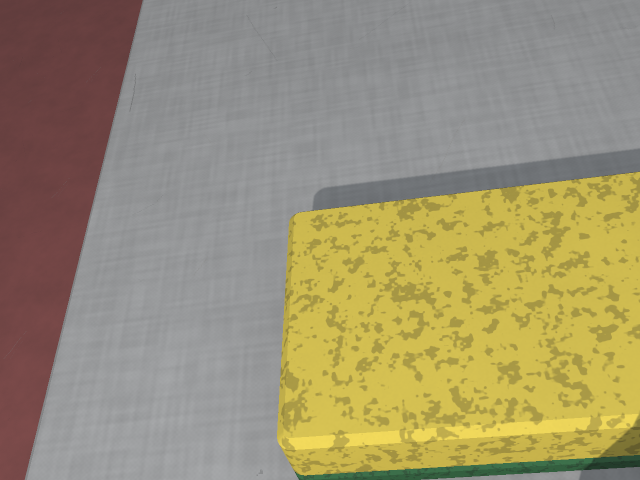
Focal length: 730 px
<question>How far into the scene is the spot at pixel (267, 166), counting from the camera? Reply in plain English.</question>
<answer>In camera coordinates, the spot at pixel (267, 166) has a depth of 25.9 centimetres.</answer>
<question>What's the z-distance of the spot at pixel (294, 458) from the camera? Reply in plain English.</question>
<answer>In camera coordinates, the spot at pixel (294, 458) has a depth of 16.8 centimetres.</answer>
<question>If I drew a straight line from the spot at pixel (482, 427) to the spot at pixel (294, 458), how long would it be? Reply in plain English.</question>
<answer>The actual distance between the spot at pixel (482, 427) and the spot at pixel (294, 458) is close to 4.4 centimetres.</answer>
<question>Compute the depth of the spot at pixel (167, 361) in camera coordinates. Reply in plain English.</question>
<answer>The image puts the spot at pixel (167, 361) at a depth of 21.4 centimetres.</answer>
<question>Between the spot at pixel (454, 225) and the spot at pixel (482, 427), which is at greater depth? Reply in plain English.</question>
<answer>Checking the spot at pixel (454, 225) against the spot at pixel (482, 427), the farther from the camera turns out to be the spot at pixel (454, 225).</answer>
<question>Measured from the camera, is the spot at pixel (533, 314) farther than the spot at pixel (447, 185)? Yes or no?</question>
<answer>No.</answer>
